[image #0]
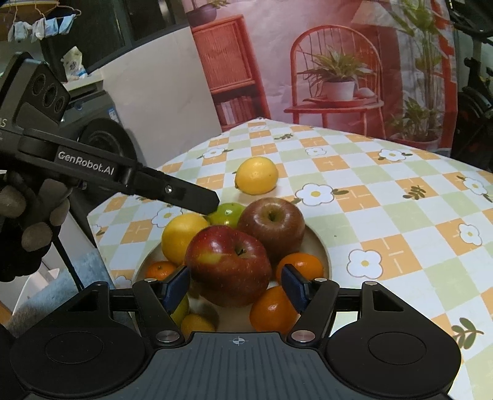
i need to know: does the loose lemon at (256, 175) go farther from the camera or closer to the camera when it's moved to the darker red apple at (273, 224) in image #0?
closer
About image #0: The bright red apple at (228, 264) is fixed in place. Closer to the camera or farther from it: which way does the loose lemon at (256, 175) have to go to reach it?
closer
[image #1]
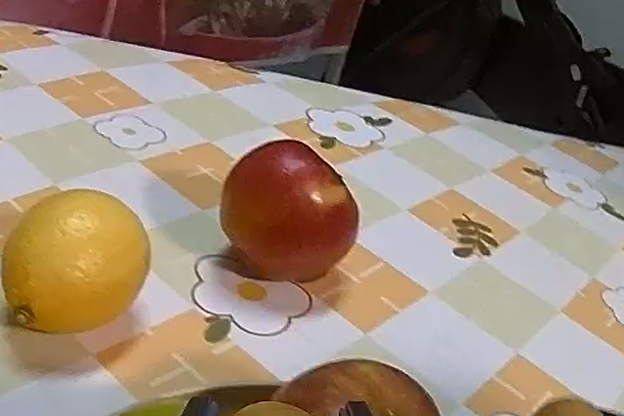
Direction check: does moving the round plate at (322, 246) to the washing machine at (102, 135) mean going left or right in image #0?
left
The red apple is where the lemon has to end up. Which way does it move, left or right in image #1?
right
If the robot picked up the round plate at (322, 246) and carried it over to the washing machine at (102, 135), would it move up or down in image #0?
up
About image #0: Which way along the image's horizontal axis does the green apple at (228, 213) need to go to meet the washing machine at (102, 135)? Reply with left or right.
left
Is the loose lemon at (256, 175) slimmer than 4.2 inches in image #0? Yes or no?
yes
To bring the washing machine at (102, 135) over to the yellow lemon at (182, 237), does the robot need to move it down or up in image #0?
down
